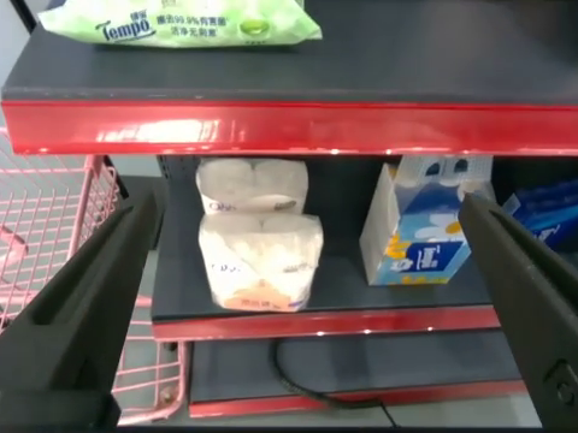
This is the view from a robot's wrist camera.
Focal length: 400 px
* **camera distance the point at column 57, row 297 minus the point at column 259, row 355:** -95.5 cm
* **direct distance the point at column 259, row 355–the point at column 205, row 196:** 60.3 cm
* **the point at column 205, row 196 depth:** 58.8 cm
